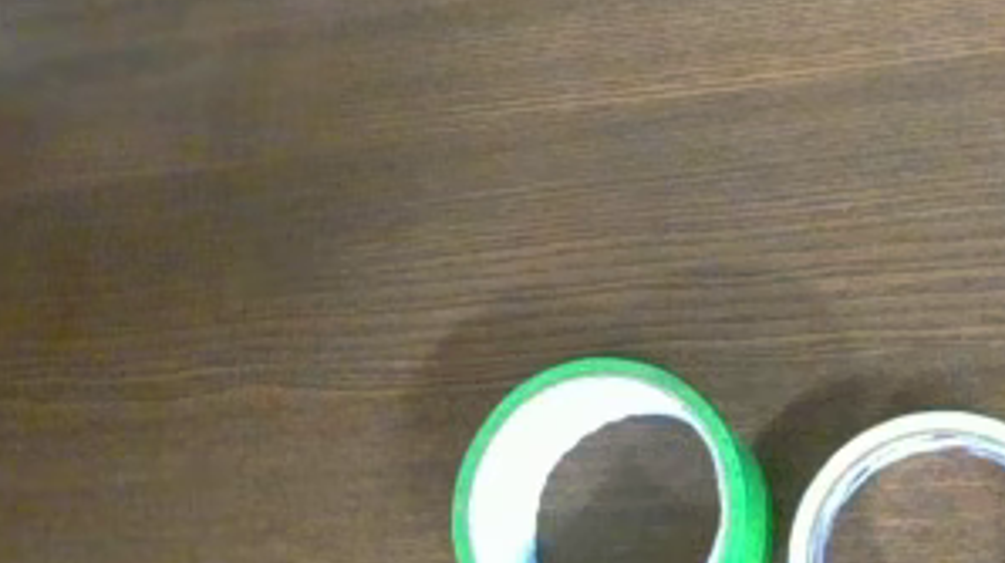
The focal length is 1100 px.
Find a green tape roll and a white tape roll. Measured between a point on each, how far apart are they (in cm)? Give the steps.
Green tape roll: at (591, 392), depth ≈ 34.9 cm
White tape roll: at (939, 429), depth ≈ 32.9 cm
Difference across the image ≈ 10.6 cm
Depth difference = 34.9 - 32.9 = 2.0 cm
Total distance = sqrt(difference across the image^2 + depth difference^2) = sqrt(10.6^2 + 2.0^2) = 10.8 cm
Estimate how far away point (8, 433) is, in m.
0.459
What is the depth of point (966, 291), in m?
0.362
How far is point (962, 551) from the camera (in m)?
0.338
